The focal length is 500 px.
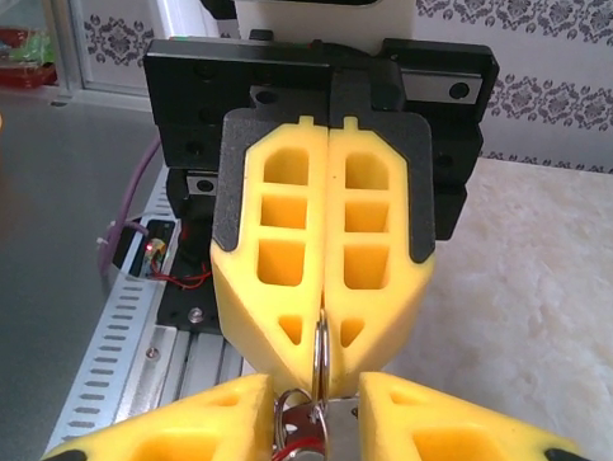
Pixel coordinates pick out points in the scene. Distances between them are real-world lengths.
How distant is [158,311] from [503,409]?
0.315 meters

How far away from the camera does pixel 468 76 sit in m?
0.145

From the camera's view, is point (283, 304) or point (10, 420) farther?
point (10, 420)

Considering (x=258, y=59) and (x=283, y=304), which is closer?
(x=283, y=304)

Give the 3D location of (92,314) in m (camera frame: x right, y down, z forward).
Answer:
(-0.190, 0.074, 0.448)

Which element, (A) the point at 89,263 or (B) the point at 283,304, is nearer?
(B) the point at 283,304

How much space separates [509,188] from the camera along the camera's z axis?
2.233ft

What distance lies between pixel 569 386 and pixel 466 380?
99 millimetres

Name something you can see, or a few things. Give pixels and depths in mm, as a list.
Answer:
- keys (296,431): 108 mm

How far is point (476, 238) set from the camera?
0.594 meters

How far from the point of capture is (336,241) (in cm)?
11.2

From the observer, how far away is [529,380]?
0.458m

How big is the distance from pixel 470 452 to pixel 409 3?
4.63 inches

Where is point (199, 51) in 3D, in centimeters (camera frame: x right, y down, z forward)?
(-2.9, -4.9, 13.5)

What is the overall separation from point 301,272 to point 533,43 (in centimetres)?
70.6

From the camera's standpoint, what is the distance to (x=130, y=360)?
42.1 cm

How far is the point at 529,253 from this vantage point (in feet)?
1.926

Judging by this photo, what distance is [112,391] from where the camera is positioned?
39.9 centimetres
